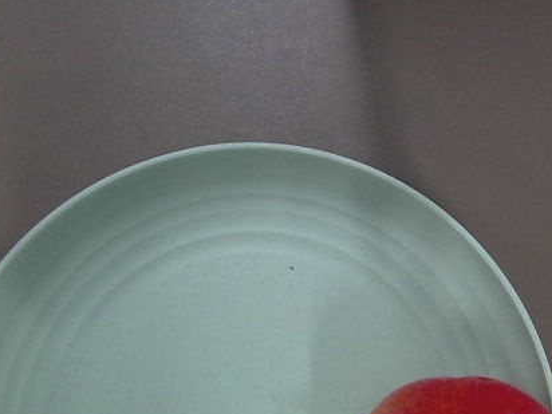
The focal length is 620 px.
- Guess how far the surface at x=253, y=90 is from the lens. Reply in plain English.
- In this image, the depth of the surface at x=253, y=90 is roughly 27.6 centimeters.
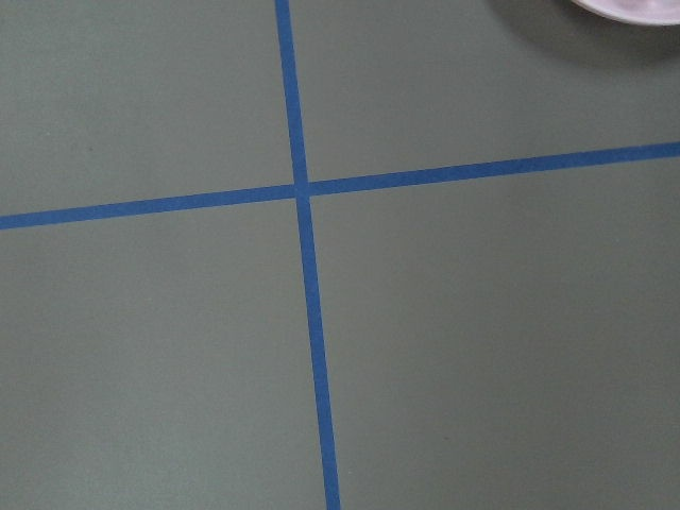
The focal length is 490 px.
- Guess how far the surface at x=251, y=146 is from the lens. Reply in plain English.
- In this image, the depth of the surface at x=251, y=146 is roughly 35.1 centimeters.
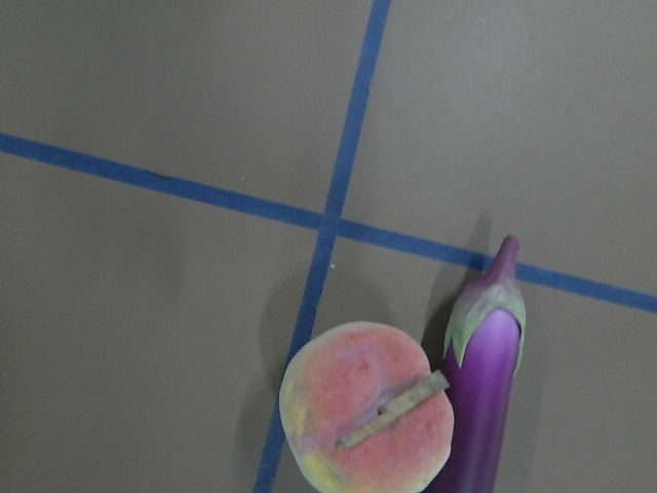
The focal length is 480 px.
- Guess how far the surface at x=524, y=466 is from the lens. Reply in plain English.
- In this image, the depth of the surface at x=524, y=466 is roughly 27.3 centimeters.
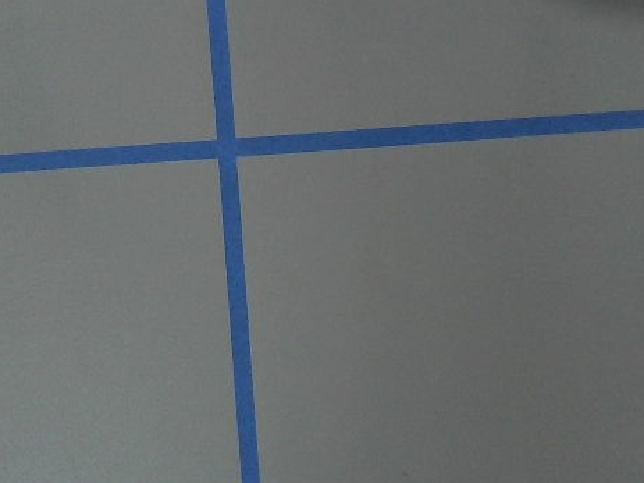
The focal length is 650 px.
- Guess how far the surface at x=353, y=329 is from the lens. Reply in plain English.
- In this image, the depth of the surface at x=353, y=329 is roughly 35.3 centimeters.
